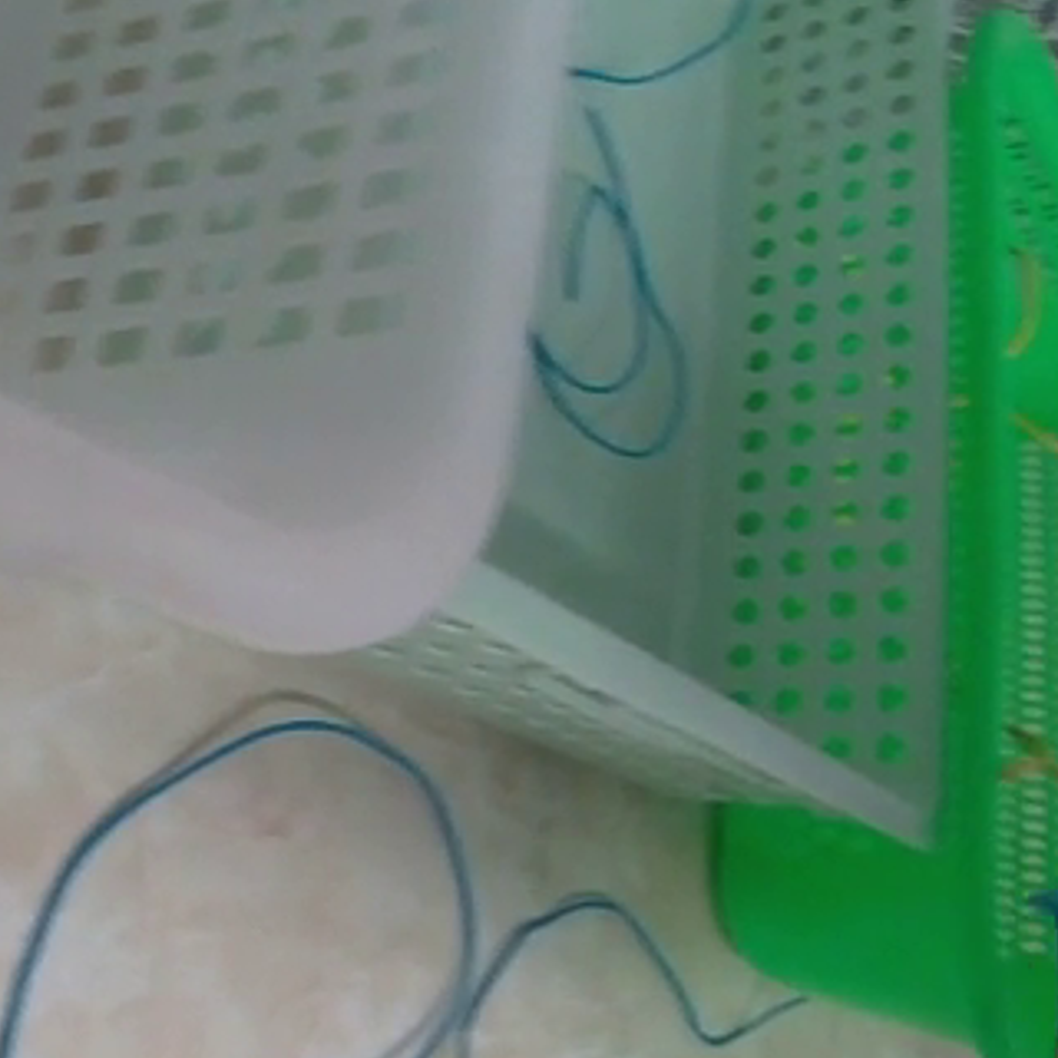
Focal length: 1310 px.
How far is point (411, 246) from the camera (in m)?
0.176
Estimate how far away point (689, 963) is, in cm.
40.4
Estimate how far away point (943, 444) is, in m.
0.383
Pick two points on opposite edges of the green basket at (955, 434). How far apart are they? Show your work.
Actual size ≈ 29.4 cm
Edge pixels: (955, 90), (955, 1036)
Apparent size = 1036 - 90 = 946 px
